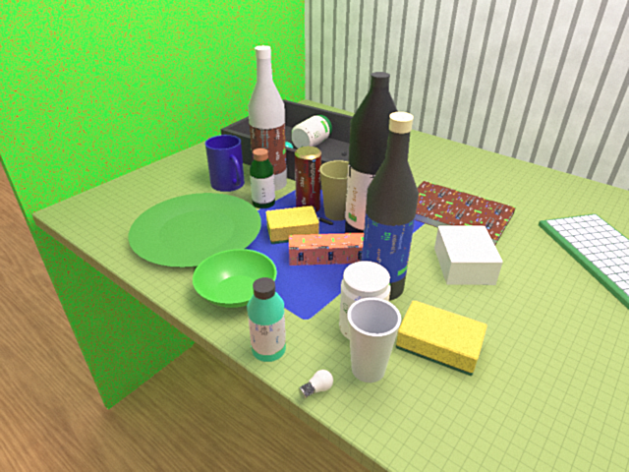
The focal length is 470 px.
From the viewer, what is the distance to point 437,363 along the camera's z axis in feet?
2.174

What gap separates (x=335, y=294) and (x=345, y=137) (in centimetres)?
60.3

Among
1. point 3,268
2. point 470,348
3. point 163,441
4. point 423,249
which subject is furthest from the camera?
point 3,268

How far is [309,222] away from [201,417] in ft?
2.570

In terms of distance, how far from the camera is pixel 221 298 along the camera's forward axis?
76.6 cm

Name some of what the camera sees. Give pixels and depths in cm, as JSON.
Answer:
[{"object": "box", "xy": [325, 249], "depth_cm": 82.4}, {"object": "mug", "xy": [225, 162], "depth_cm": 101.3}, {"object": "bulb", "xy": [316, 383], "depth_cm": 61.0}, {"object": "plate", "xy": [194, 228], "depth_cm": 92.8}]

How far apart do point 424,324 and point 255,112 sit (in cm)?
55.1

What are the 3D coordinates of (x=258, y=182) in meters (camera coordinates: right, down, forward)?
(-0.114, -0.110, 0.959)

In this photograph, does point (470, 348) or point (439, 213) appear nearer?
point (470, 348)

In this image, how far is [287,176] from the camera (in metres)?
1.103

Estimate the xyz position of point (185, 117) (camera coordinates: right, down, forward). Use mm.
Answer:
(-331, -303, 1196)

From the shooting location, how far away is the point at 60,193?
1010 millimetres

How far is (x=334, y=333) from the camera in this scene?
0.710 meters

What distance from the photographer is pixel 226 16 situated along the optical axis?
1.181m

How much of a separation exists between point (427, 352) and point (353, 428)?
0.509 feet

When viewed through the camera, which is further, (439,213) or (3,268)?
(3,268)

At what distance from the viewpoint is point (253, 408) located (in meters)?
1.371

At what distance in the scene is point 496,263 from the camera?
0.773 meters
